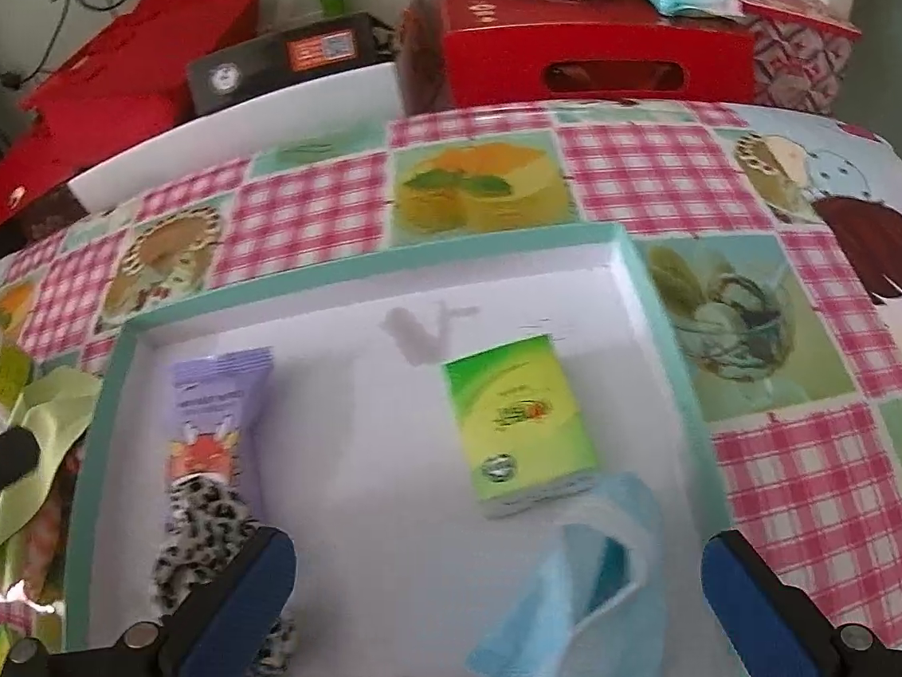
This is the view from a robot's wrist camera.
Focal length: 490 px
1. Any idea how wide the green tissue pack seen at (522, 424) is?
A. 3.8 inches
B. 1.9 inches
B.
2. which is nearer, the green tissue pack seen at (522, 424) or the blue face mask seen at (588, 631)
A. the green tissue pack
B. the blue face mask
B.
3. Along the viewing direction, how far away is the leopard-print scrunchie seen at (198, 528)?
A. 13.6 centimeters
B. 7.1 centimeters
A.
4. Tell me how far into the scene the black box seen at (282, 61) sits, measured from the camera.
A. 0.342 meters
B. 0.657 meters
A.
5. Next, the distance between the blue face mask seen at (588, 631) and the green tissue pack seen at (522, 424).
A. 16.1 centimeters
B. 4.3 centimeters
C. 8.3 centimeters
C.
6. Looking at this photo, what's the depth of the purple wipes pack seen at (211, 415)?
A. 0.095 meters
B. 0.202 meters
B.
